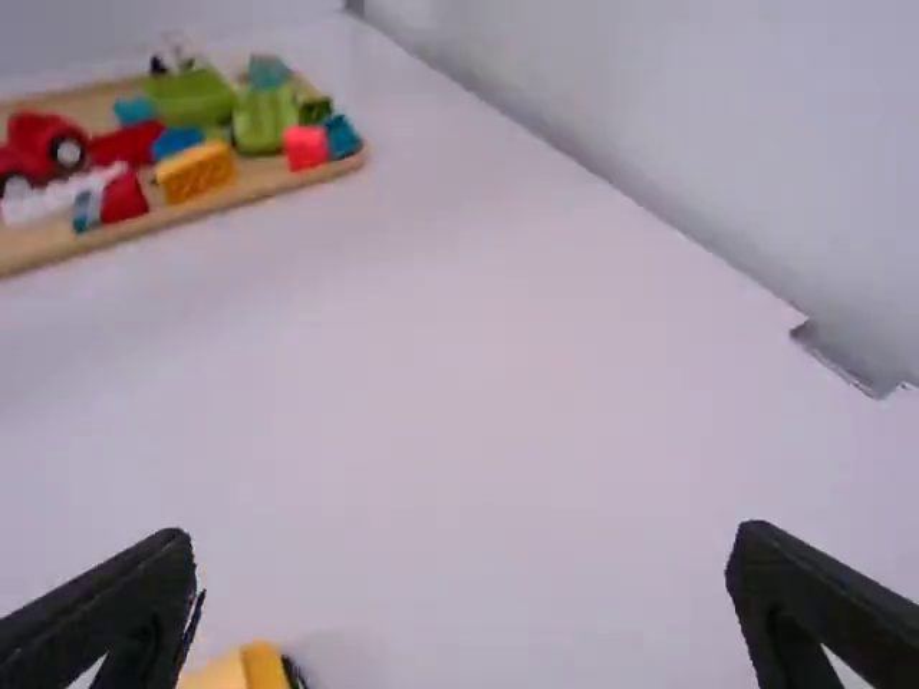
Forward distance along the gripper's pointing direction, fingertips to the yellow studded block near <203, 168>? Reply in plain English. -> The approach depth from the fingertips to the yellow studded block near <203, 168> is about 15.5 inches.
Measure how far the pale yellow block near <224, 668> is from the gripper's fingertips. Reply in plain English. -> Right now, the pale yellow block near <224, 668> is 6.2 inches from the gripper tips.
Which way must you shift to be aligned with the yellow studded block near <203, 168>: left or right? Reply in plain English. -> From the hand's current position, the yellow studded block near <203, 168> is to the left.
